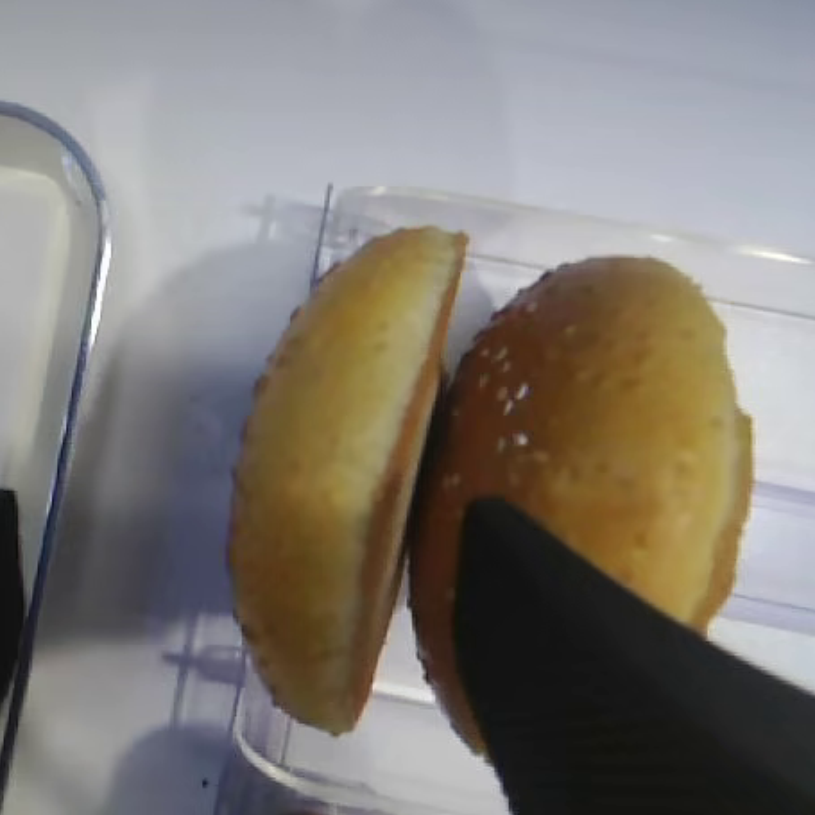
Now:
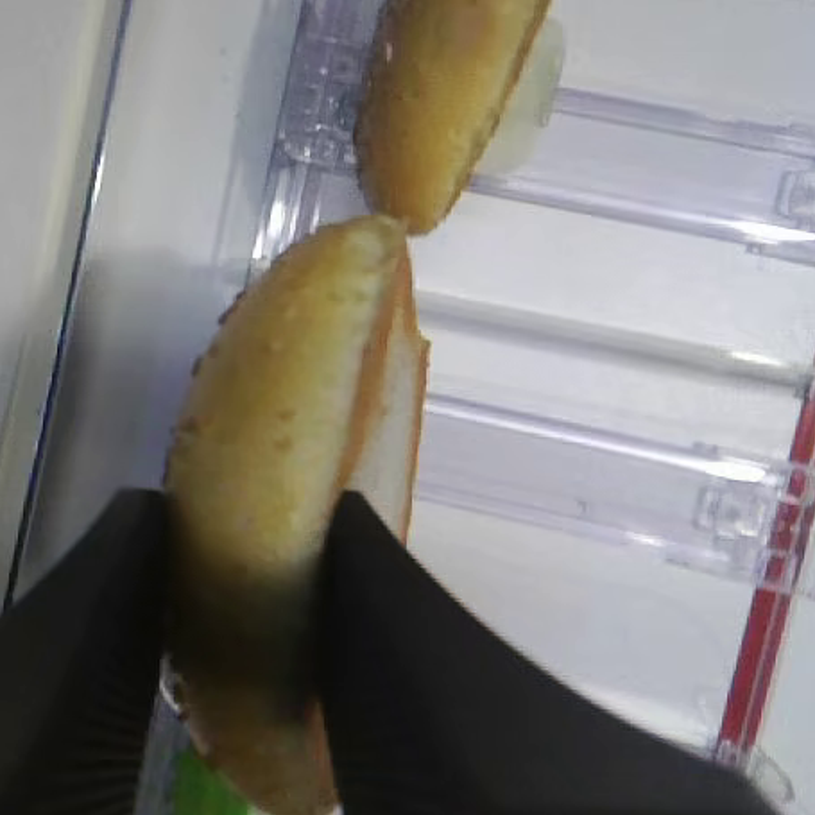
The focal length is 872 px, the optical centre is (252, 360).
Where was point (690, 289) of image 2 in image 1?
hidden
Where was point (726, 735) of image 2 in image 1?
out of view
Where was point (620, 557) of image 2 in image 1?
out of view
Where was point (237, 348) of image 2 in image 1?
moved
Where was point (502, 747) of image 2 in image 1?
on the gripper
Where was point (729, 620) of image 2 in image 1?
out of view
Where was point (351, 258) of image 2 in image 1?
moved
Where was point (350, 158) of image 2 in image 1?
hidden
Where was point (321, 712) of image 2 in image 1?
on the gripper
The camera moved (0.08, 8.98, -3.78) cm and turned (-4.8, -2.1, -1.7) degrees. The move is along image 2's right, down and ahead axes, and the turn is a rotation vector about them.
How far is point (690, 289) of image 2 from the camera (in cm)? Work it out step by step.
Same point in image 1: hidden, so can't triangulate
Depth by eye ≈ 26.0 cm
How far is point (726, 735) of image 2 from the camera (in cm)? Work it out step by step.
Same point in image 1: out of view, so can't triangulate
Depth by eye ≈ 26.8 cm
